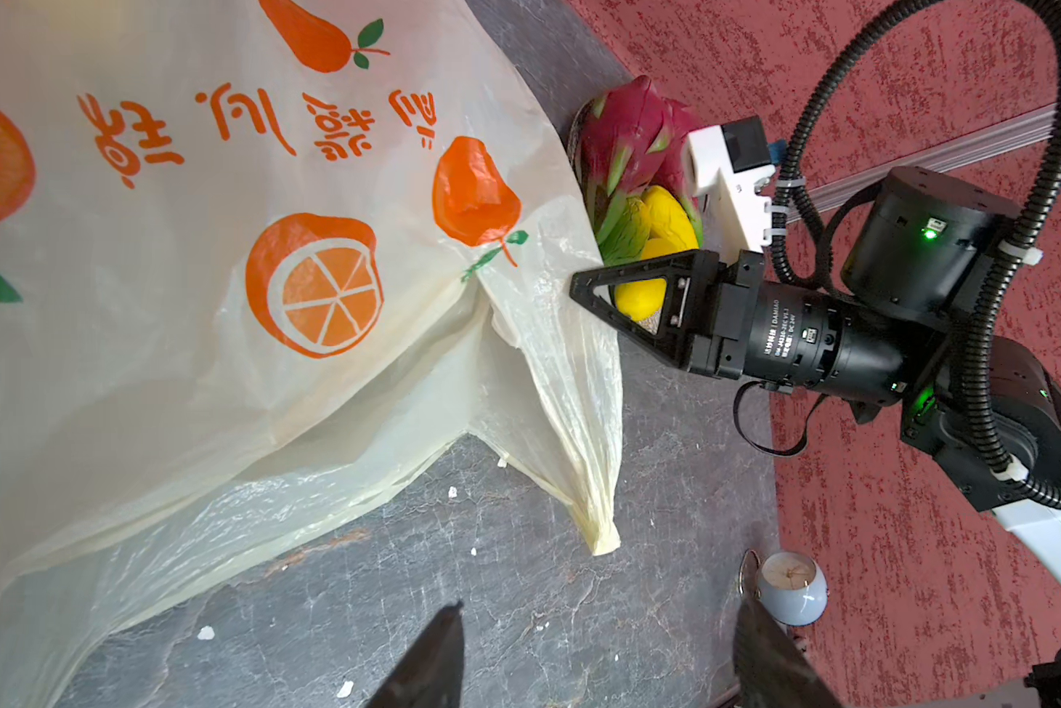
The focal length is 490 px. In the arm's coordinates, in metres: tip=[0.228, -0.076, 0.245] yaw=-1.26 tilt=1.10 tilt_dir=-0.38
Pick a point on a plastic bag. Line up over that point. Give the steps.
Plastic bag: at (250, 235)
Where the gripper would land: (246, 560)
Offset right in the image ≈ -0.040 m
Offset up in the image ≈ 0.104 m
Image right, in the arm's axes = (cos(yaw), sin(yaw)) = (cos(-1.26), sin(-1.26)) = (0.306, -0.952)
Image up, in the arm's axes = (-sin(yaw), cos(yaw)) = (0.952, 0.306)
Move = offset right × image right + offset up × image up = -0.040 × (0.306, -0.952) + 0.104 × (0.952, 0.306) = (0.087, 0.070) m
New position = tip + move = (0.228, -0.076) + (0.087, 0.070) = (0.315, -0.006) m
Distance to move = √(0.087² + 0.070²) = 0.112 m
Lined up before moving (within 0.02 m)? 0.112 ≥ 0.02, so no
